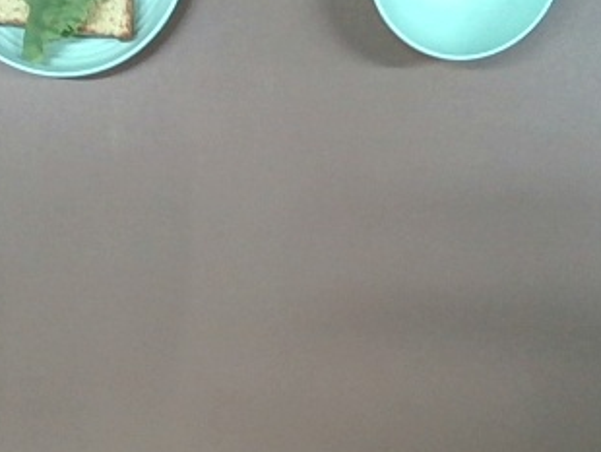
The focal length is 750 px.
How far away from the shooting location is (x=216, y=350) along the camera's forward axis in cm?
63.9

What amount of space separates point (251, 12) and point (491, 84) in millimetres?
197

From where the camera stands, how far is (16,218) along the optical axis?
2.009 feet

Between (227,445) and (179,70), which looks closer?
(179,70)

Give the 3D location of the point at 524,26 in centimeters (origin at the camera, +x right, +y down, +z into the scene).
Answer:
(15.7, -14.1, 55.7)

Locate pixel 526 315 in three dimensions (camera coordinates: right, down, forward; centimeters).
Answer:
(18.6, 7.5, 64.7)

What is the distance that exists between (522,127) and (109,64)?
0.33 metres

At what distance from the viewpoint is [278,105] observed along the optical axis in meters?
0.61

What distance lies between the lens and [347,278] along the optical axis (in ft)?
2.08

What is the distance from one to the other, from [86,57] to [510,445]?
48.3cm

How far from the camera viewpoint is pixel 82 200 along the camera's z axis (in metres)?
0.61

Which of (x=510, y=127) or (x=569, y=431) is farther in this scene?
(x=569, y=431)

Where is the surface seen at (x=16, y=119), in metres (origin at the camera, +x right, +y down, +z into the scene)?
(-0.234, -0.088, 0.599)

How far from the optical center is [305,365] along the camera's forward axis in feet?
2.12

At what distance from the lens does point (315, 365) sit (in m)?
0.65

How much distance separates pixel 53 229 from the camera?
2.019ft

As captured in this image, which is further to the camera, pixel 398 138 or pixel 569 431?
pixel 569 431

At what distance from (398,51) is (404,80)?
0.076 feet

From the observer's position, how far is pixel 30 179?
60.8 centimetres

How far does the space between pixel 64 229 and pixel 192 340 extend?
5.66 inches

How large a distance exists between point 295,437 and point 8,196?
32.2cm
